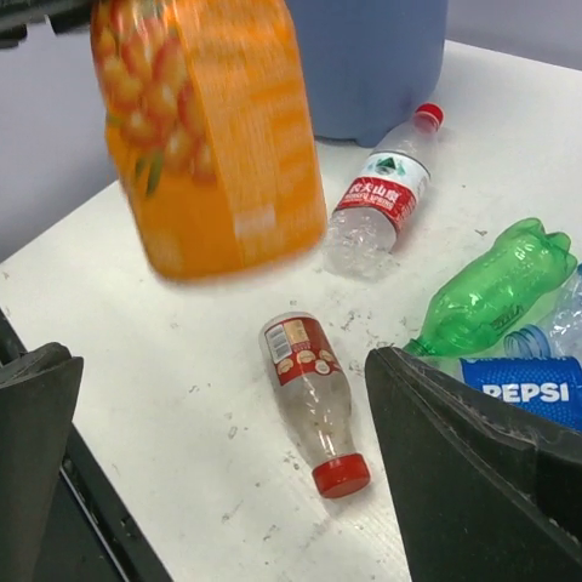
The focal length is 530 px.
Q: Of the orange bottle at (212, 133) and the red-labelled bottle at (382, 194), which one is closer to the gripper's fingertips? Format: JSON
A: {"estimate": "orange bottle"}
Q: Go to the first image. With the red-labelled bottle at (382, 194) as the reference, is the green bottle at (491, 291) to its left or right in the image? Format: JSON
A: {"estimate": "right"}
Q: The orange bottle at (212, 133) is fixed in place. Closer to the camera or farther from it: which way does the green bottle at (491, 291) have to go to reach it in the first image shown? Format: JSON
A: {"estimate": "closer"}
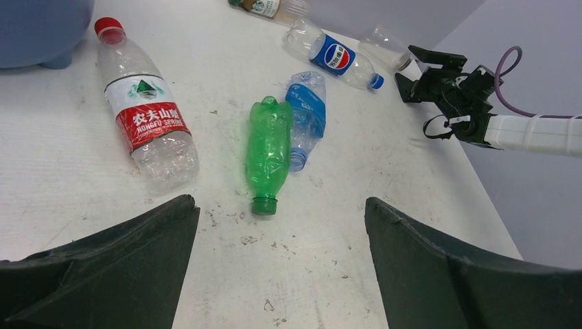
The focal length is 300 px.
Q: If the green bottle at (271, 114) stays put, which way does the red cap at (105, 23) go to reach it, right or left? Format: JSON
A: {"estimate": "right"}
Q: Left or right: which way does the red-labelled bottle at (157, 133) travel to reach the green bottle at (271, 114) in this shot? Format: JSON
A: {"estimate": "right"}
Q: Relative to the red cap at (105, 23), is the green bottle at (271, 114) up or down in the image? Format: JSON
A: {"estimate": "down"}
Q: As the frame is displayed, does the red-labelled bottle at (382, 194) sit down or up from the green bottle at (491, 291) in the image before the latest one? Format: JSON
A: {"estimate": "up"}
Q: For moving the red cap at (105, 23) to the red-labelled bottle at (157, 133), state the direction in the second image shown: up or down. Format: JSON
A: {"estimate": "down"}
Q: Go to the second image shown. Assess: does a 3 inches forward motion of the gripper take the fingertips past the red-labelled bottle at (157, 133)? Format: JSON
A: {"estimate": false}
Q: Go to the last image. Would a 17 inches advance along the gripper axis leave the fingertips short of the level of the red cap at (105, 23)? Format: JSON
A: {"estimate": false}
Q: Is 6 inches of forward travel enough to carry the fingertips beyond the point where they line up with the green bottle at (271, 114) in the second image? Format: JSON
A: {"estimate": false}
